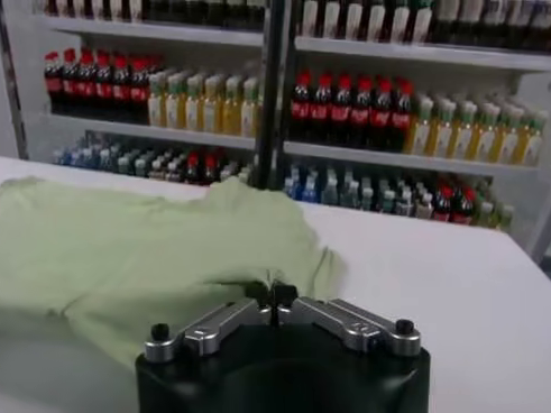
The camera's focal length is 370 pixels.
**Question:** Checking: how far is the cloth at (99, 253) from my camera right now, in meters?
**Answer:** roughly 0.471 m

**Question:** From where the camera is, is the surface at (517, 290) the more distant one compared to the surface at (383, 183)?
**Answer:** no

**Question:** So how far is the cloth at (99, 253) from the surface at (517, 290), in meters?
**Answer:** roughly 0.551 m

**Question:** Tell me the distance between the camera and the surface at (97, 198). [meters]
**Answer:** roughly 0.609 m

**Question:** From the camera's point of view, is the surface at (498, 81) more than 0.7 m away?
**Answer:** yes

